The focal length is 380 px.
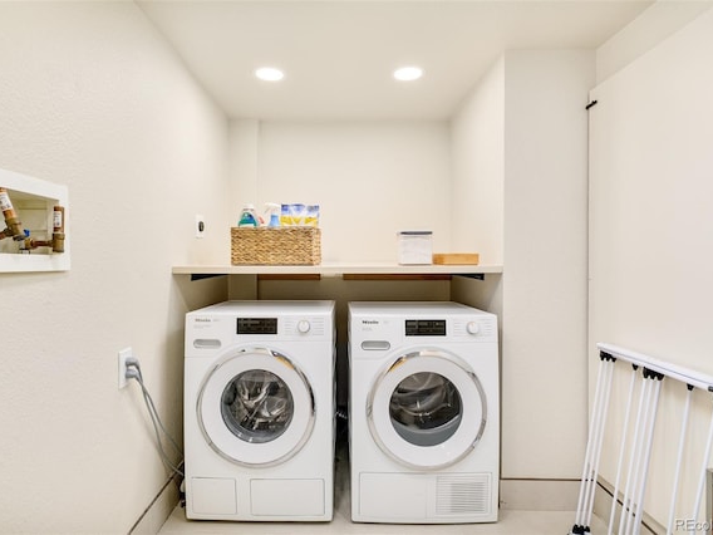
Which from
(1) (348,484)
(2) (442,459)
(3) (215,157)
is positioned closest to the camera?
(2) (442,459)

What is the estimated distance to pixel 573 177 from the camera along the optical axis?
5.95 ft

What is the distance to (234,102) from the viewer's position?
7.80 feet

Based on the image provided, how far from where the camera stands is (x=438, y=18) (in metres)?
1.56

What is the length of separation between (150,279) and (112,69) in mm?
785

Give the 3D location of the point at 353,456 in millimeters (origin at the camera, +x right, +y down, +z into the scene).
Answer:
(-14, 833, 1684)

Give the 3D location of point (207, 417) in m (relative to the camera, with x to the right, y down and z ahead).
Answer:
(-0.64, 0.65, 1.65)

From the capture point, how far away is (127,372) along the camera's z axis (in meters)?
1.41

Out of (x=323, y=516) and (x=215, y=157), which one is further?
(x=215, y=157)

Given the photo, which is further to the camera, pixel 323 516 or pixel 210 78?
pixel 210 78

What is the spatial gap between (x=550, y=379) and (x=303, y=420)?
117 centimetres

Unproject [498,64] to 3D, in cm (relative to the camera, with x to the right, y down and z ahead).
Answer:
(70, -99, 187)

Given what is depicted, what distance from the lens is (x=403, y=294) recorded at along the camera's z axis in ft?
8.88

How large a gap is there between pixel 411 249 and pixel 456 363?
63 cm

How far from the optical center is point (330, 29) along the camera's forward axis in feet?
5.33

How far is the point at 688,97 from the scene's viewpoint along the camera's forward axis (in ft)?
4.25

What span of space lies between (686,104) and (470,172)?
3.59ft

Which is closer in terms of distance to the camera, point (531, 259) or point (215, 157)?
point (531, 259)

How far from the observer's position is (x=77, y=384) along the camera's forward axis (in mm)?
1159

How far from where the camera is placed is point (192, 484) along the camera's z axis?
1670 mm

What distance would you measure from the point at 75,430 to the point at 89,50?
46.7 inches

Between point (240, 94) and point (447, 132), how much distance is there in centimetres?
142

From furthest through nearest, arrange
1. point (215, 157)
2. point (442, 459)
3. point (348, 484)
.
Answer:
point (215, 157)
point (348, 484)
point (442, 459)
